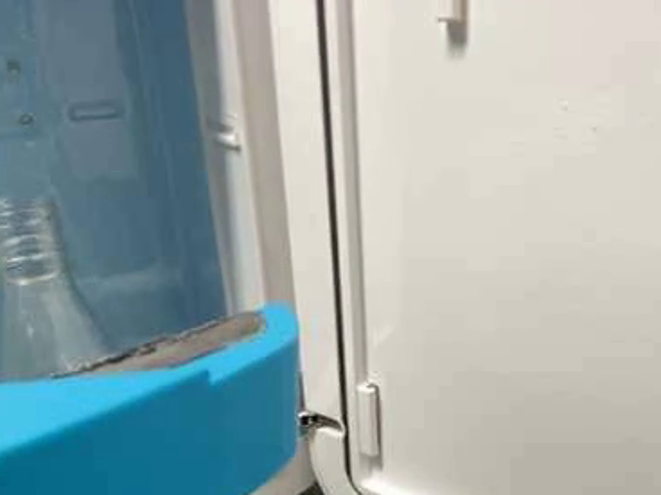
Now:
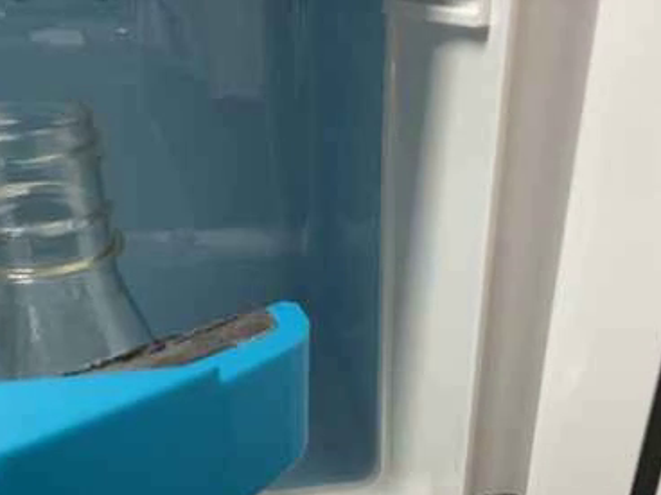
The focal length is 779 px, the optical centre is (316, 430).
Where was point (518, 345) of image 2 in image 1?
[283, 290]
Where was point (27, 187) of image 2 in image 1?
[24, 239]
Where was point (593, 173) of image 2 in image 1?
[292, 204]
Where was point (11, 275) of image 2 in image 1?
[18, 285]
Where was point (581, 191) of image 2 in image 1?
[289, 212]
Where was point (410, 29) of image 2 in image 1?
[211, 142]
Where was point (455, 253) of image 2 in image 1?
[247, 250]
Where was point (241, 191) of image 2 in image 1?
[132, 241]
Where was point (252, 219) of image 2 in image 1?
[142, 259]
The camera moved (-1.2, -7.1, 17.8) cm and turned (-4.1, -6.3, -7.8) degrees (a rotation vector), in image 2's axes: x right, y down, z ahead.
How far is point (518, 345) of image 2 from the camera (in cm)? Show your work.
In image 1: (283, 290)
Lens distortion: small
Without the rotation = (283, 290) rotated by (4.1, 6.3, 7.8) degrees = (392, 234)
Disparity in x = 392 - 518 = -126 px
Pixels from centre = 392 - 316 = 76 px
Depth = (focal length * move right - pixels from centre * move ahead) / disparity = (779 * (-1.2) - 76 * 17.8) / (-126) = (-934.8 - 1352.8) / (-126) = -2287.6 / (-126) = 18.2 cm
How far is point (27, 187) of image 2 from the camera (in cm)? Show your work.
In image 1: (24, 239)
Lens distortion: small
Without the rotation = (24, 239) rotated by (4.1, 6.3, 7.8) degrees = (144, 154)
Disparity in x = 144 - 27 = 117 px
Pixels from centre = 144 - 316 = -172 px
Depth = (focal length * move right - pixels from centre * move ahead) / disparity = (779 * (-1.2) - (-172) * 17.8) / 117 = (-934.8 - (-3061.6)) / 117 = 2126.8 / 117 = 18.2 cm
